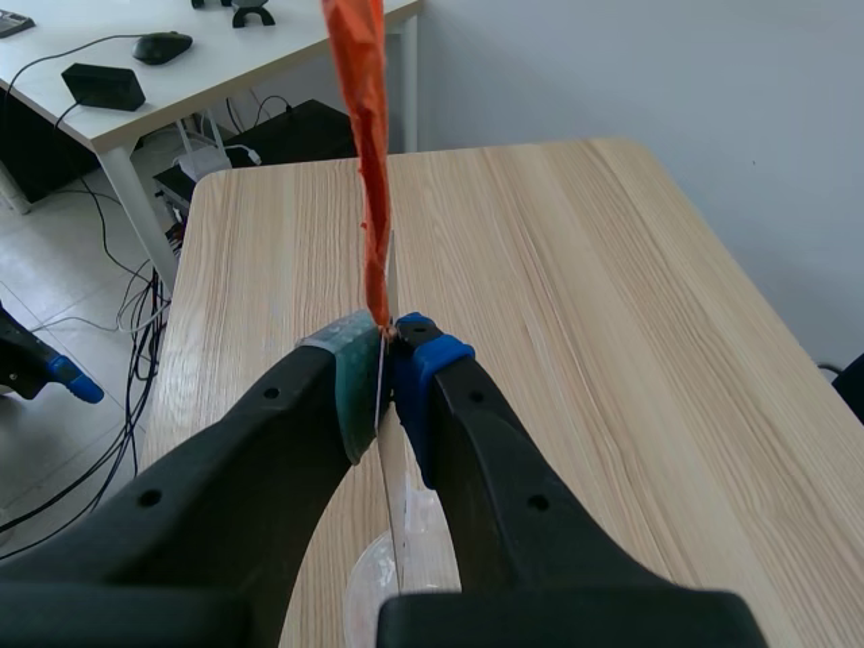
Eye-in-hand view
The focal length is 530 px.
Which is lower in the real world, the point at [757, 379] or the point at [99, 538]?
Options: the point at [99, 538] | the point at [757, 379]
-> the point at [757, 379]
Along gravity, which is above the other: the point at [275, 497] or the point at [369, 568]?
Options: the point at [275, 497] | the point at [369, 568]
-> the point at [275, 497]
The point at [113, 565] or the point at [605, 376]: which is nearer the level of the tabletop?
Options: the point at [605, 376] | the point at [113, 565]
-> the point at [605, 376]
